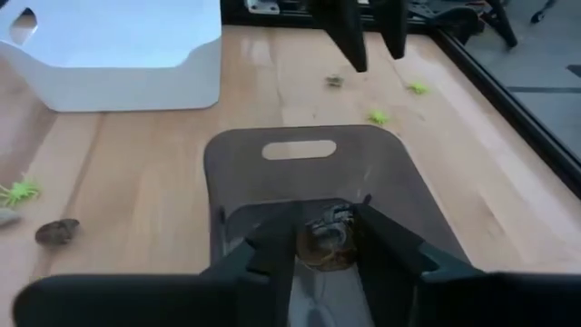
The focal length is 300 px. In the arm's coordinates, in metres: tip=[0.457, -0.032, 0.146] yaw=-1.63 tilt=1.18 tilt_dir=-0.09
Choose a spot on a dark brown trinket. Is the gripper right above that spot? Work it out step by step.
Dark brown trinket: at (328, 244)
Spot straight below the gripper: (320, 214)
Error right in the picture ≈ 0.001 m
Error up in the picture ≈ -0.014 m
Picture right, in the arm's axes = (cos(yaw), sin(yaw)) = (cos(-1.63), sin(-1.63)) = (-0.059, -0.998)
Picture up, in the arm's axes = (-sin(yaw), cos(yaw)) = (0.998, -0.059)
Move = error right × picture right + error up × picture up = 0.001 × (-0.059, -0.998) + (-0.014) × (0.998, -0.059) = (-0.014, 0.000) m
New position = tip + move = (0.457, -0.032) + (-0.014, 0.000) = (0.443, -0.032) m
Distance to move = √((-0.014)² + 0.000²) = 0.014 m
Lined up (within 0.02 m)? 0.014 < 0.02, so yes
